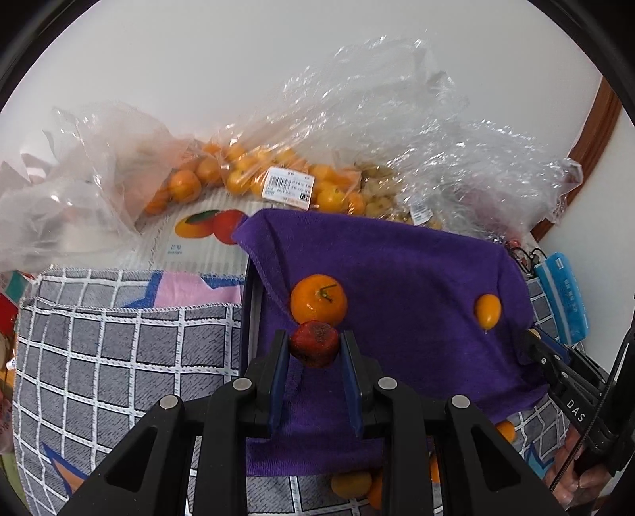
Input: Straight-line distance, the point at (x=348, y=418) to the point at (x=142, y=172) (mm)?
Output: roughly 258 millimetres
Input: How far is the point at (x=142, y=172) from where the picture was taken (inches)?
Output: roughly 6.2 inches
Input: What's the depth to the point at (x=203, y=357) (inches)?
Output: roughly 6.3 inches
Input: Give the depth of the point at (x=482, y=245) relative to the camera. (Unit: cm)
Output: roughly 25.5 centimetres
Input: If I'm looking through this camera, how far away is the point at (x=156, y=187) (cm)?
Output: roughly 17.8 centimetres
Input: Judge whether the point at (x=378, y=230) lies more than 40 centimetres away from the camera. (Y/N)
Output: N
